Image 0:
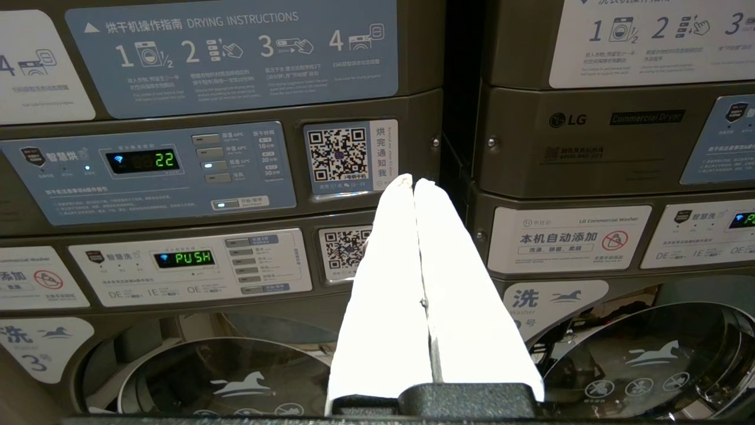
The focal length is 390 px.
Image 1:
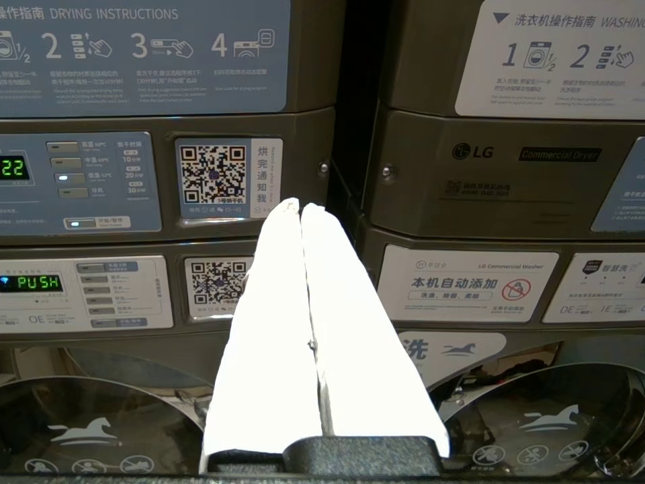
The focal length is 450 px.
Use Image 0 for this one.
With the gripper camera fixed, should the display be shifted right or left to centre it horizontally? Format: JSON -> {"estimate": "right"}
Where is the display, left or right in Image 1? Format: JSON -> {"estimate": "left"}
